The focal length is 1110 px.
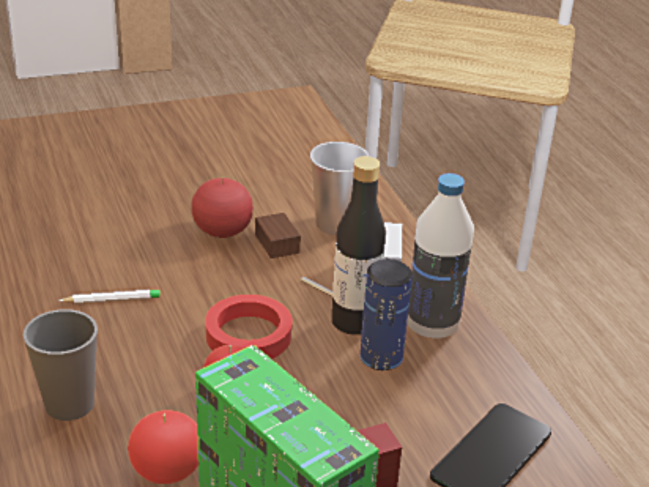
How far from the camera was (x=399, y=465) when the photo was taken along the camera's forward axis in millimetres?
1153

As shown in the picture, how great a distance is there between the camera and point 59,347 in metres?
1.25

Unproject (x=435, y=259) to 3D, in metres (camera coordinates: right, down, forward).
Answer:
(0.133, 0.019, 1.323)

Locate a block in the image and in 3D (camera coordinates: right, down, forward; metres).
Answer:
[278,235], at (-0.062, -0.010, 1.508)

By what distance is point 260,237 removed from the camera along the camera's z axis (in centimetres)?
153.7

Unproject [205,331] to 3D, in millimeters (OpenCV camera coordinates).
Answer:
(-144, 108, 1366)

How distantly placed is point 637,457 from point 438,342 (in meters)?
0.88

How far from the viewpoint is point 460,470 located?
1188 millimetres

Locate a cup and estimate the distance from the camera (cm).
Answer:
(63, 369), 119.0 cm

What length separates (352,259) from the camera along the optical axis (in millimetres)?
1325

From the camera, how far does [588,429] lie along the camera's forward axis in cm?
213.4

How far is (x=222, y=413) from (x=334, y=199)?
61.3 cm

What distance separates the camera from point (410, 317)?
1.40 metres

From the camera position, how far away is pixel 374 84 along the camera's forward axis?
240.0 cm
